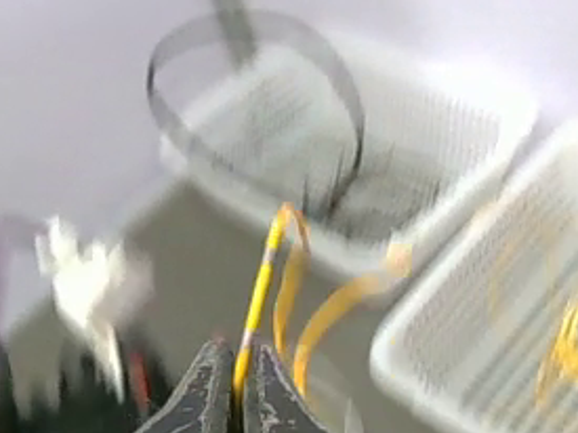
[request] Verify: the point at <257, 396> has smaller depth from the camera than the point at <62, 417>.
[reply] yes
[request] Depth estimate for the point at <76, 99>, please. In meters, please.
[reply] ~0.968 m
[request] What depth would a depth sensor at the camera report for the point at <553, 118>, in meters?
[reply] ~0.860 m
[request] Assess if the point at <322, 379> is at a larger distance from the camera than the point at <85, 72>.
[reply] no
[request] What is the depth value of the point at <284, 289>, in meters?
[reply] ~0.866 m
